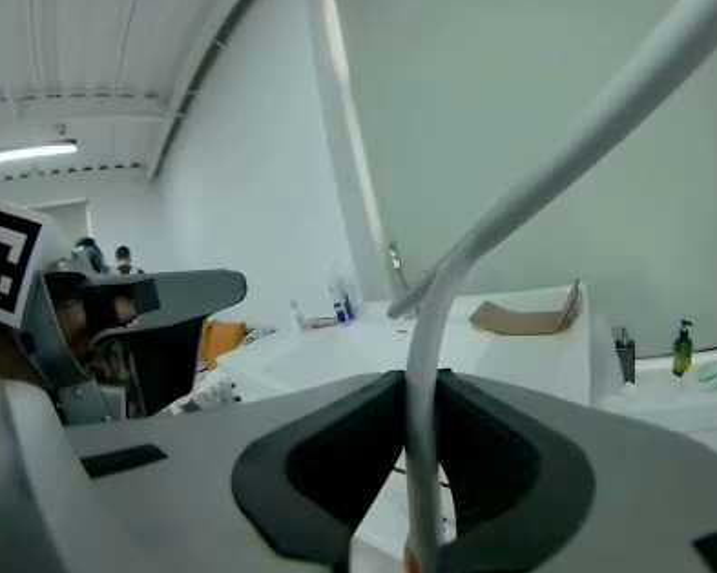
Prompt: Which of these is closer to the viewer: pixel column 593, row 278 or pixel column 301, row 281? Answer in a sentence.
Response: That would be pixel column 593, row 278.

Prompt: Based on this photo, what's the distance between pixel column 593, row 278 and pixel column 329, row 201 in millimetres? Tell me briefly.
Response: About 991 mm apart.

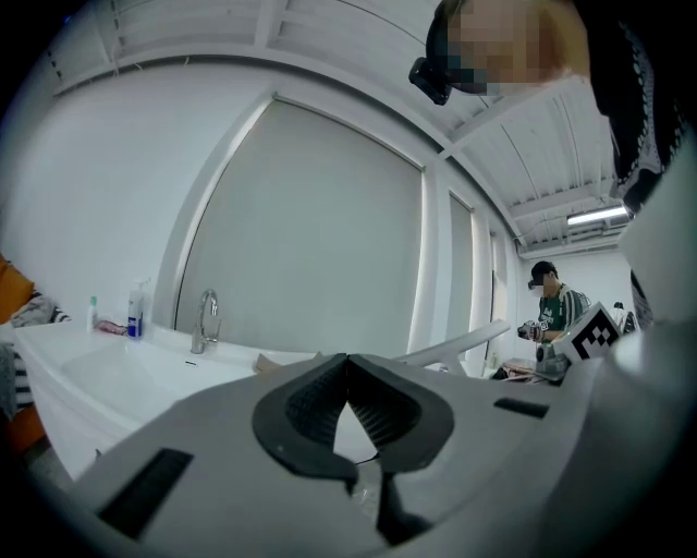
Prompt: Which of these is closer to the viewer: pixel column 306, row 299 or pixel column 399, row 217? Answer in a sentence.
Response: That would be pixel column 306, row 299.

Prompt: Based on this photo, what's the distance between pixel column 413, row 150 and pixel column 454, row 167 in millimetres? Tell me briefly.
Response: About 653 mm apart.

